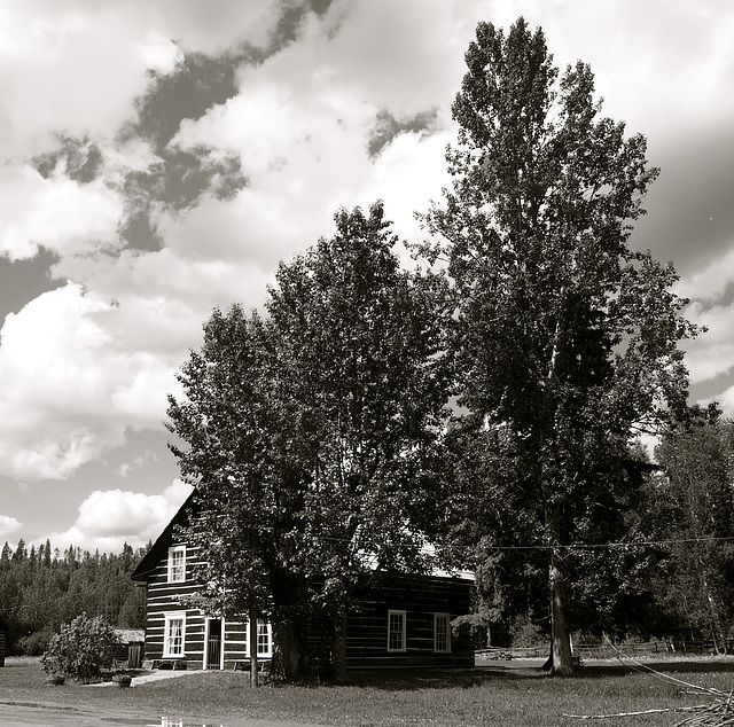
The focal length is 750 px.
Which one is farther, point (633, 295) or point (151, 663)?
point (151, 663)

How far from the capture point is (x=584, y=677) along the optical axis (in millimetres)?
27781

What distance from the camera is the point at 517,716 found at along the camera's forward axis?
17.0 meters

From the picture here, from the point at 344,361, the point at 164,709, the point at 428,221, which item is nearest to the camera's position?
the point at 164,709

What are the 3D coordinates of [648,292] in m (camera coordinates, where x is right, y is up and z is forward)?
(10.94, 2.74, 29.17)

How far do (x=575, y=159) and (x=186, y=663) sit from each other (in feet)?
94.4

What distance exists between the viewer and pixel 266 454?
26906 millimetres

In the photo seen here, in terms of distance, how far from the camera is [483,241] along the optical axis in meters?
31.3

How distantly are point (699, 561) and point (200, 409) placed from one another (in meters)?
40.1

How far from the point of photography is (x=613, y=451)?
2772 cm

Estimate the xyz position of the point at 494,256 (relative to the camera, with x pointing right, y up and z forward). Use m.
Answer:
(5.19, 4.35, 30.47)

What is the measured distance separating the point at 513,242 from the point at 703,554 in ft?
111

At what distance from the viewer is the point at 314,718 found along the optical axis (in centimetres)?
1773

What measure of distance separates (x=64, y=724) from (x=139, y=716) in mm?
3098

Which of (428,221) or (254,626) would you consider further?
(428,221)

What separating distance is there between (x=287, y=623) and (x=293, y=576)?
1.75 meters

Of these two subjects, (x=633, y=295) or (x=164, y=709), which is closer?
(x=164, y=709)

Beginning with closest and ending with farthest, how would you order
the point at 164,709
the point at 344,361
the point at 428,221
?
the point at 164,709
the point at 344,361
the point at 428,221

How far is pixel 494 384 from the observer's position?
3003cm

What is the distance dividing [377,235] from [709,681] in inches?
735

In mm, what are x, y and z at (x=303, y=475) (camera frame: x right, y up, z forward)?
(-2352, -4132, 27750)

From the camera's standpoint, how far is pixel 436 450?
26984mm

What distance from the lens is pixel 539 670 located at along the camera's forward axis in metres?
37.3
